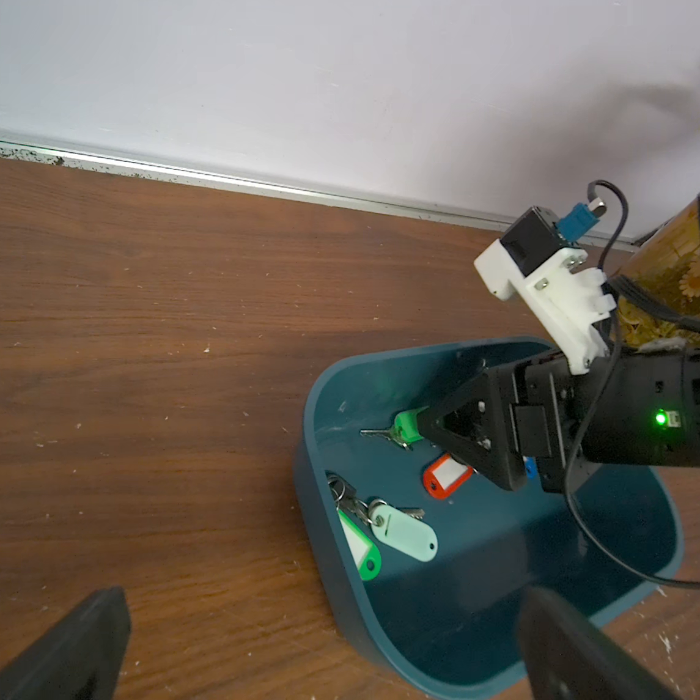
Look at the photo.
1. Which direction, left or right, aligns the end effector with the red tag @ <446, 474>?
For the red tag @ <446, 474>, it's right.
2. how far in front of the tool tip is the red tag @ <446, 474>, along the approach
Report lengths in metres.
0.169 metres from the fingertips.
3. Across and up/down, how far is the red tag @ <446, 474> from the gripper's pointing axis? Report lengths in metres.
Shift 0.095 metres to the right and 0.114 metres down.
